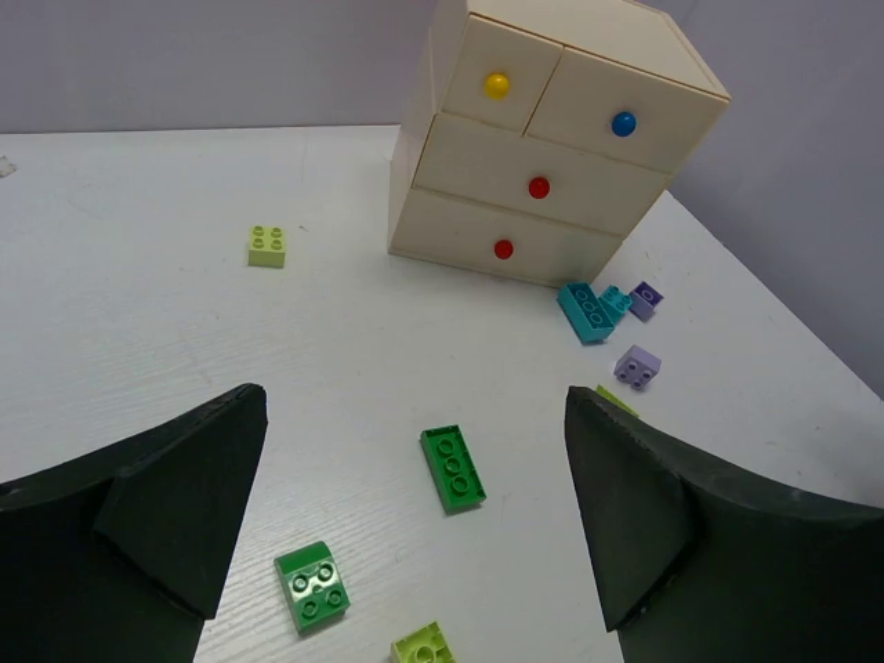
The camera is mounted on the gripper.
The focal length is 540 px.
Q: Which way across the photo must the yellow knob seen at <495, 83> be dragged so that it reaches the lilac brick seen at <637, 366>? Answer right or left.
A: Right.
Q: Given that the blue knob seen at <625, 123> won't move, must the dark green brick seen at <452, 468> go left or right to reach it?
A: Right.
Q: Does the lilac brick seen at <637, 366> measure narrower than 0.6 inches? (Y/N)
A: N.
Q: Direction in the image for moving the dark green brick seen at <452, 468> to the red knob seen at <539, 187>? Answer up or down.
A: Up.
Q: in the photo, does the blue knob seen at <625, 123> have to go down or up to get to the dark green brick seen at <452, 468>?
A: Down.
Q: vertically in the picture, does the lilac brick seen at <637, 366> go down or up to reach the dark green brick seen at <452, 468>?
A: Down.
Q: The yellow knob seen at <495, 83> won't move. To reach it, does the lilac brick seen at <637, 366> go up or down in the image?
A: Up.
